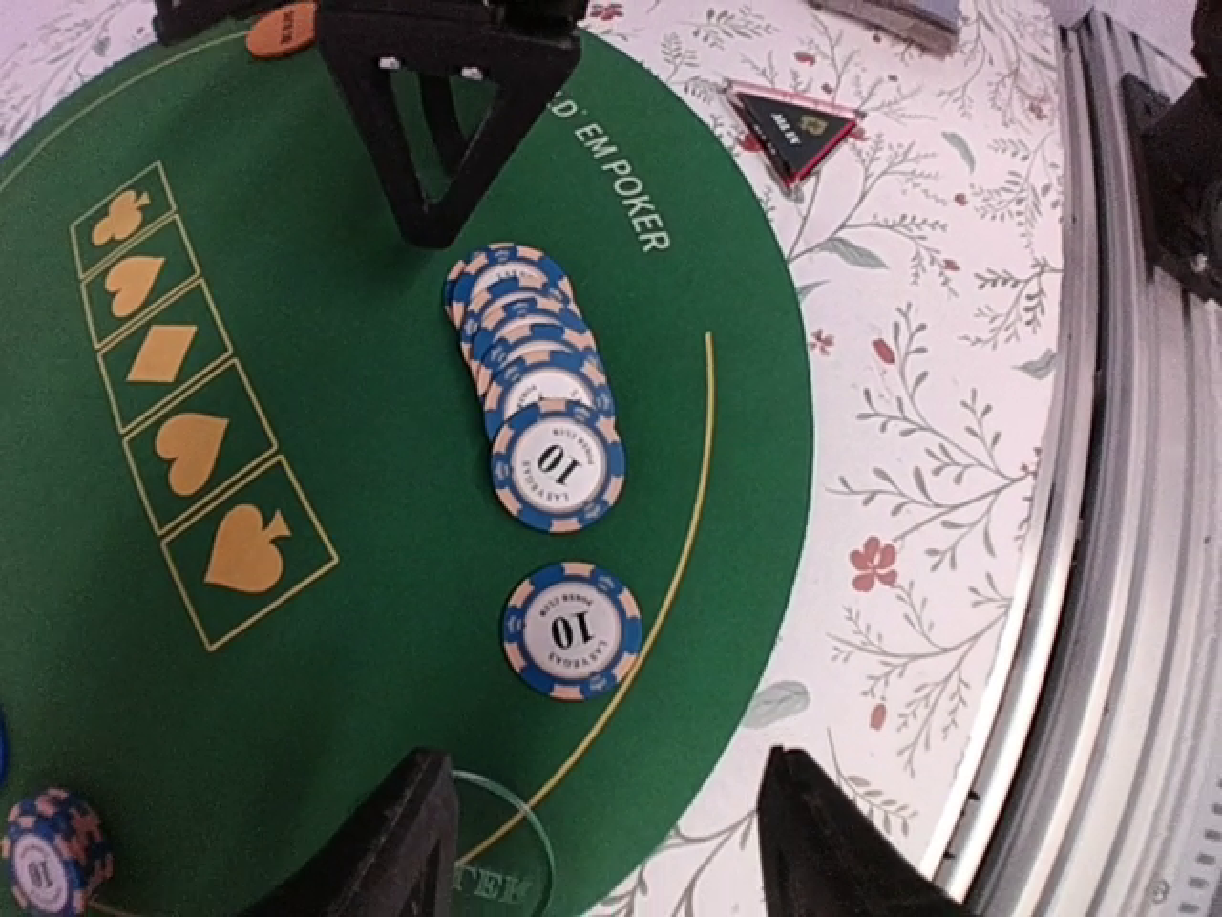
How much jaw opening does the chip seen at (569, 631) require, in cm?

4.0

